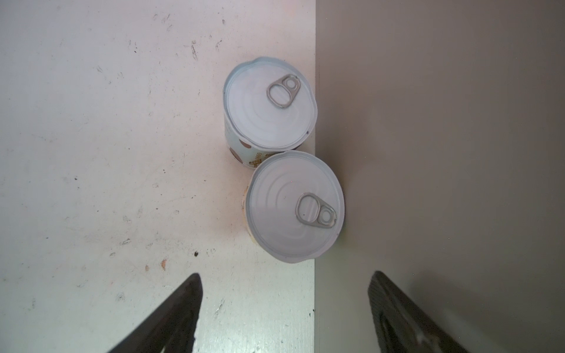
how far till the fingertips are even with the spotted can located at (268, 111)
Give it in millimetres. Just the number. 95
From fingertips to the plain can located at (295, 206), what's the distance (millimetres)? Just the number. 57
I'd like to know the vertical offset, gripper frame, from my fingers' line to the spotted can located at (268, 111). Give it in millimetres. up by 59
